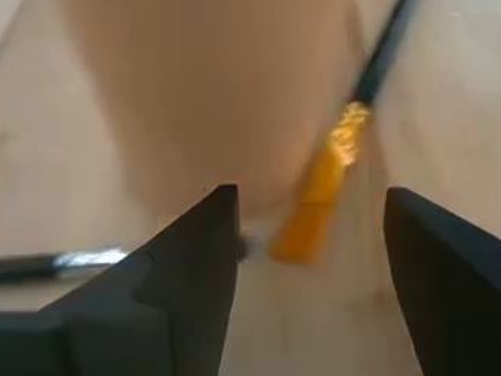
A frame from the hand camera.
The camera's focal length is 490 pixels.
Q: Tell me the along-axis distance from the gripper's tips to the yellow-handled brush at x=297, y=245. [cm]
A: Looks like 1.8 cm.
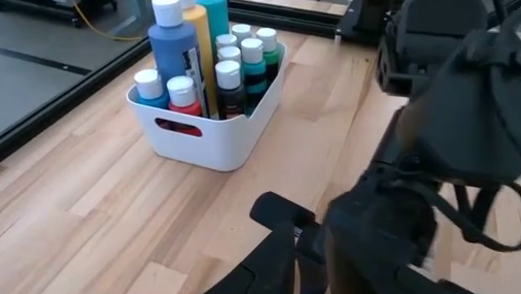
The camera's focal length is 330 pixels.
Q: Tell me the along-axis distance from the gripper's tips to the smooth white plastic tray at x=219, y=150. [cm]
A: Looks like 26.7 cm.
